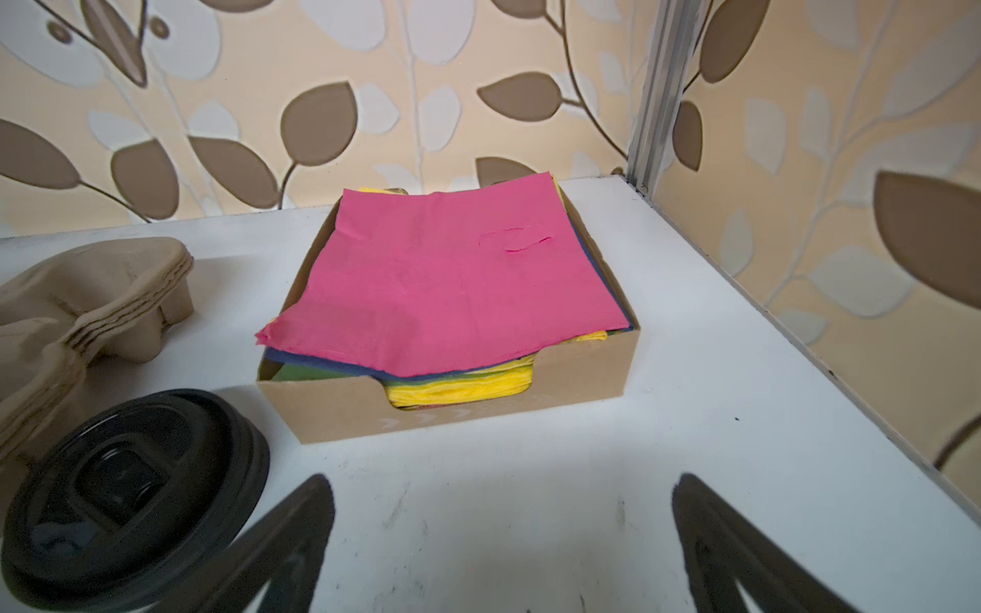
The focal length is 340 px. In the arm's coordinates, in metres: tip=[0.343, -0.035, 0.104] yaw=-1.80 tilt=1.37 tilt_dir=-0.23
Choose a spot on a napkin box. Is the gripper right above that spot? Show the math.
Napkin box: at (451, 297)
Going straight down, the gripper lands at: (501, 596)
Error right in the picture ≈ -0.029 m
Error up in the picture ≈ 0.129 m
Picture right, in the arm's axes = (cos(yaw), sin(yaw)) = (cos(-1.80), sin(-1.80)) = (-0.227, -0.974)
Picture up, in the arm's axes = (-sin(yaw), cos(yaw)) = (0.974, -0.227)
Move = error right × picture right + error up × picture up = -0.029 × (-0.227, -0.974) + 0.129 × (0.974, -0.227) = (0.132, -0.001) m
Goal = tip + move = (0.343, -0.035) + (0.132, -0.001) = (0.475, -0.036) m
Distance to move = √(0.132² + (-0.001)²) = 0.132 m
Lined up (within 0.02 m)? 0.132 ≥ 0.02, so no
